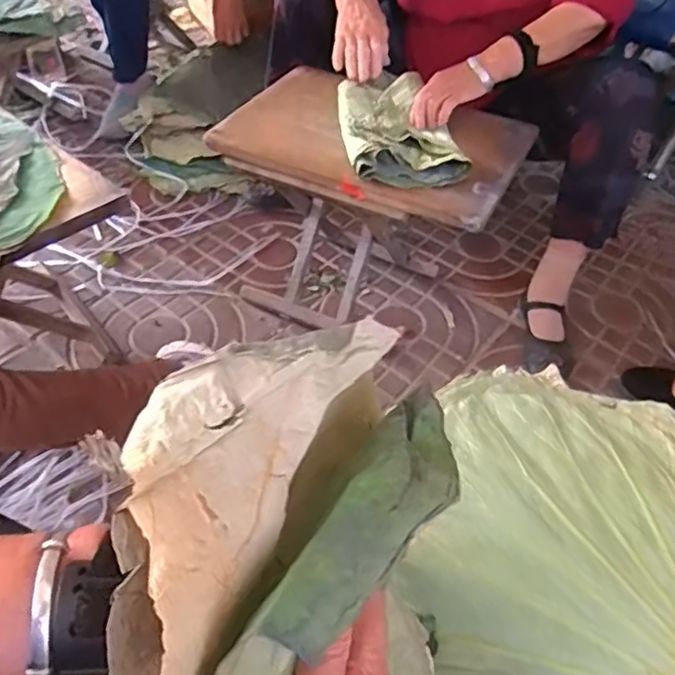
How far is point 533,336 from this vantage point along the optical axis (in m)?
1.150

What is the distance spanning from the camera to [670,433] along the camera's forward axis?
0.677 metres

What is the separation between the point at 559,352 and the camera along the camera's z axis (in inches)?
44.89

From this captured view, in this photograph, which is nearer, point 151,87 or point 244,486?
point 244,486

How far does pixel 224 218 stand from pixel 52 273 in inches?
14.66

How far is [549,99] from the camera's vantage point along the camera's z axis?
1130 mm

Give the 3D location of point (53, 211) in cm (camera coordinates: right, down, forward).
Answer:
(-36.9, -16.4, 80.4)

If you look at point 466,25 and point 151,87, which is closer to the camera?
point 466,25

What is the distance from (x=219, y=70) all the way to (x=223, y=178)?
28.2 cm

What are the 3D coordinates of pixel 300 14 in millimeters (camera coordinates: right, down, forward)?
(-69, -606, 1161)

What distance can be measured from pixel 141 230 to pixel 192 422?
3.844 ft

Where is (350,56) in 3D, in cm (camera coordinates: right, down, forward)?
(2.1, -43.6, 96.1)

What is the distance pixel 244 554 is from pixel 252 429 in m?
0.045

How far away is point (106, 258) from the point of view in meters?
1.235

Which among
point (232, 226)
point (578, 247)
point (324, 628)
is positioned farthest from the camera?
point (232, 226)

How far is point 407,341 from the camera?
1148 mm

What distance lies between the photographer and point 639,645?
508 millimetres

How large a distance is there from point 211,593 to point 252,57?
4.865 ft

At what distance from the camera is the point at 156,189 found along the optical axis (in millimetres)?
1399

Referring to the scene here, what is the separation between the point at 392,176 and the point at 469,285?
0.418 m

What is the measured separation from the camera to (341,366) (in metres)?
0.272

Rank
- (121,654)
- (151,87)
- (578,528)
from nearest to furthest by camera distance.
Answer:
(121,654) → (578,528) → (151,87)
